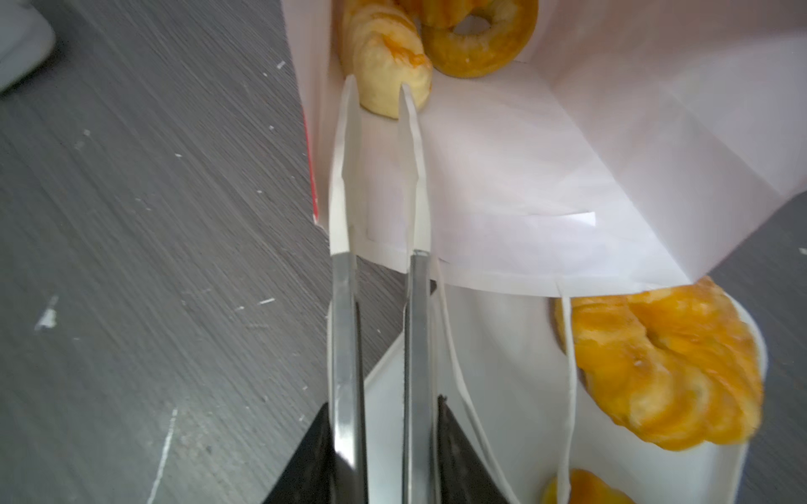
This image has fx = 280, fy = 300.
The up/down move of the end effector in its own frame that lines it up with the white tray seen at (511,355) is 64 millimetres down.
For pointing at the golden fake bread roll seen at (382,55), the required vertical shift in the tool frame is up.
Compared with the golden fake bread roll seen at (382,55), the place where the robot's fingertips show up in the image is lower.
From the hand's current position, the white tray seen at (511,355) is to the right.
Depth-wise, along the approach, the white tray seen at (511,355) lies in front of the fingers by 88 millimetres.
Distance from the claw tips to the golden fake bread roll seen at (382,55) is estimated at 180 millimetres.
